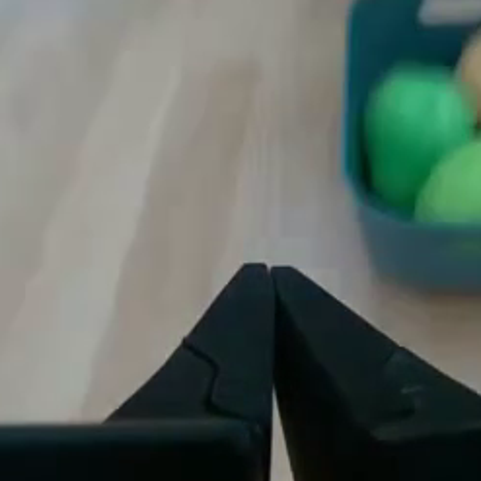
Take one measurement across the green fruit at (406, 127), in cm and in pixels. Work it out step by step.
Real size ≈ 4.1 cm
Edge pixels: (370, 97), (441, 156)
Size in pixels = √((441 - 370)² + (156 - 97)²) = 92 px
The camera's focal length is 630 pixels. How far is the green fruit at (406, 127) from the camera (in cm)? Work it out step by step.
Distance from the camera = focal length × real size / size in pixels = 630 × 4.1 / 92 = 28.1 cm
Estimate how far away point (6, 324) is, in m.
0.293
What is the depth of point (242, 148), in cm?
33.7
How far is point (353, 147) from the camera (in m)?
0.263
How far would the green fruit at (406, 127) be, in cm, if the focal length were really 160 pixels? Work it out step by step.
Distance from the camera = focal length × real size / size in pixels = 160 × 4.1 / 92 = 7.1 cm
